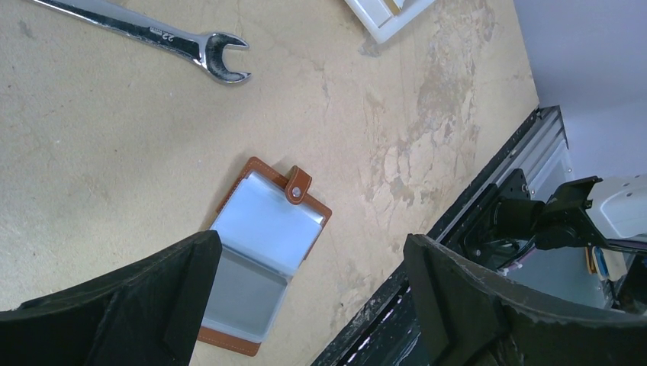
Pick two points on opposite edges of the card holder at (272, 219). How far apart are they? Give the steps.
True span ≈ 17.1 cm
Opposite edges: (204, 342), (298, 167)
Span in the image = √((298 − 204)² + (342 − 167)²) = 199 px
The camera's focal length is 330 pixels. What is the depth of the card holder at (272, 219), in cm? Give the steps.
Depth = focal length × true span / span in the image = 330 × 17.1 / 199 = 28.4 cm
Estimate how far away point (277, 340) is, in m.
0.33
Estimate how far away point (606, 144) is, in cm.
62.5
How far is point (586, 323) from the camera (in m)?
0.05
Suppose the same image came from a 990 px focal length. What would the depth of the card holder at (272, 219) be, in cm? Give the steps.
Depth = focal length × true span / span in the image = 990 × 17.1 / 199 = 85.1 cm
